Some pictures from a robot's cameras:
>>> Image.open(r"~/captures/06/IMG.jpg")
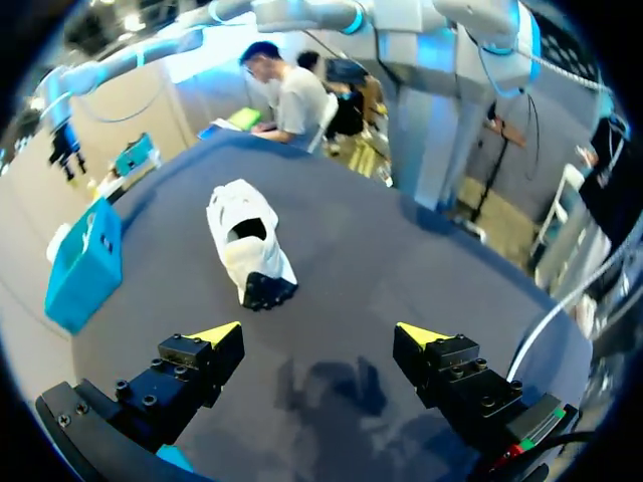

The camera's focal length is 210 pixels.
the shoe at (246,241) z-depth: 9.1 in
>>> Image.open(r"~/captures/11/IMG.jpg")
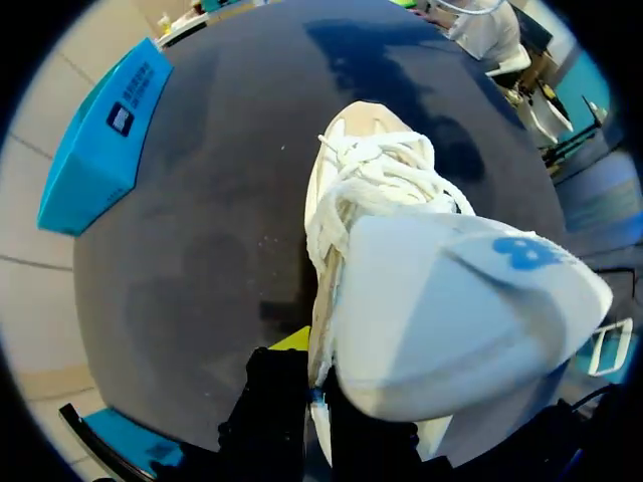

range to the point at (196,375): 7.0 in
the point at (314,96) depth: 8.4 in
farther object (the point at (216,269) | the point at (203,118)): the point at (203,118)
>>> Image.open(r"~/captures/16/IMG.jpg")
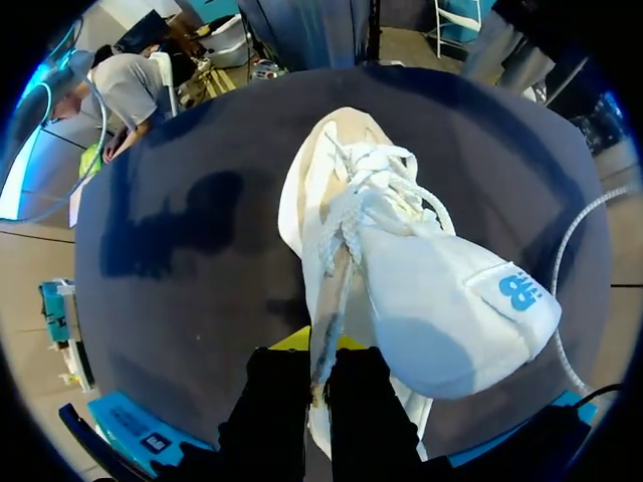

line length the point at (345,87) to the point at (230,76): 70.3 in
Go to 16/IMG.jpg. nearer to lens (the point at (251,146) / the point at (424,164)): the point at (424,164)
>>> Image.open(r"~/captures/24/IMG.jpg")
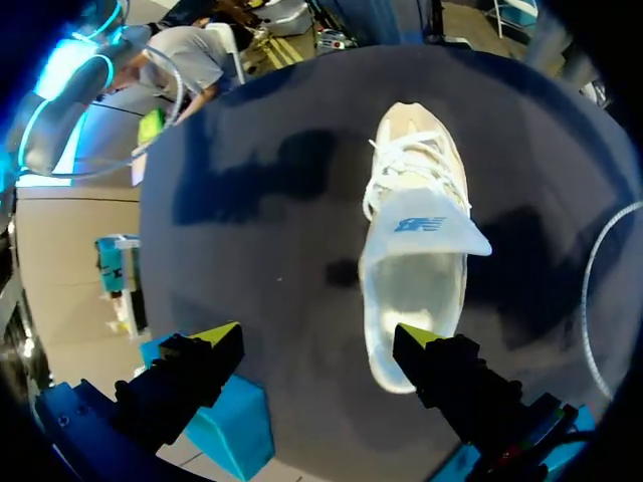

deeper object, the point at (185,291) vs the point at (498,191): the point at (185,291)
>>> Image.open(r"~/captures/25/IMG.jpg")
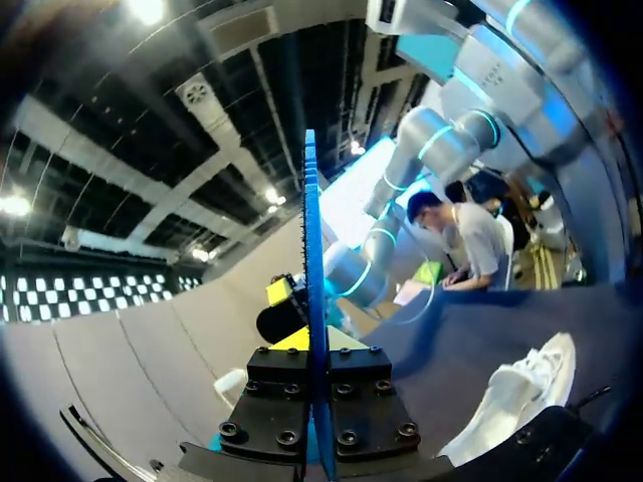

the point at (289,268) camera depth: 96.9 in
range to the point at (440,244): 77.2 in
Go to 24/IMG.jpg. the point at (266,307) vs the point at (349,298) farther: the point at (266,307)
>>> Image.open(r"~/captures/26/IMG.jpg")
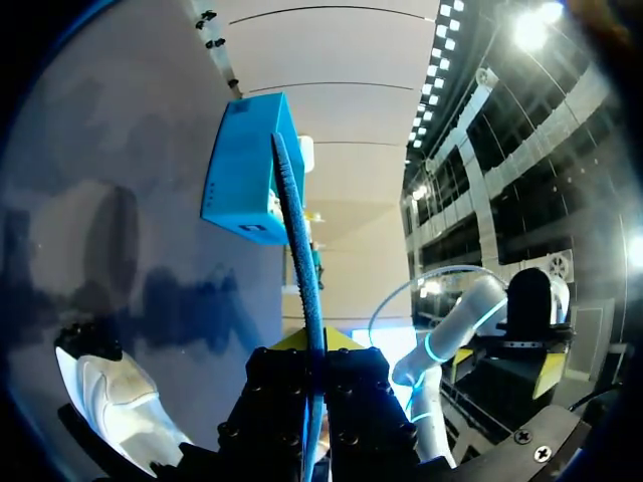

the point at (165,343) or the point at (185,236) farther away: the point at (185,236)
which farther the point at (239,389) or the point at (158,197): the point at (239,389)
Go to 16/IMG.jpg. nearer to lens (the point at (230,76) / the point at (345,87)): the point at (345,87)
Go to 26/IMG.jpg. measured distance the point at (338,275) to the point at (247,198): 82.7 in
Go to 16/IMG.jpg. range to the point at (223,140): 10.2 in
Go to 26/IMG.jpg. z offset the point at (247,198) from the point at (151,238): 4.7 in
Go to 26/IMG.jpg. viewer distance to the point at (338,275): 93.7 in
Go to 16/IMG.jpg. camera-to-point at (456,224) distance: 8.0 in
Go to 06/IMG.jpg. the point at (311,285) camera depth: 12.7 in
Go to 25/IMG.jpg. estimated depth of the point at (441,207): 41.4 in
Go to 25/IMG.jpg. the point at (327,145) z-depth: 243.2 in
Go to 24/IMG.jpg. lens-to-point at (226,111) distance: 14.3 in
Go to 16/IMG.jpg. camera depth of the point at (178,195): 10.4 in
